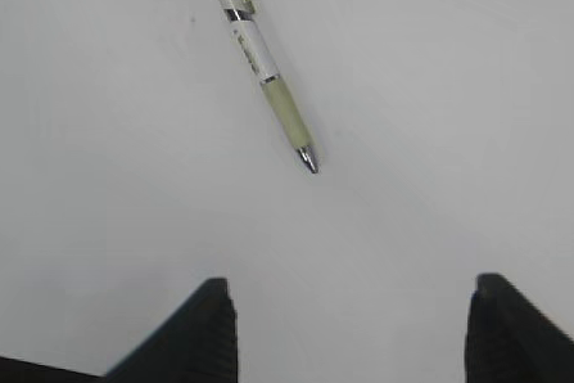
Would the cream pen at pixel <252, 37> remain out ahead of the end effector after it moves 9cm forward? (yes/no) -> yes
How far left/right must the TCP travel to sit in line with the cream pen at pixel <252, 37>, in cm? Roughly is fine. -> It's 5cm to the left.
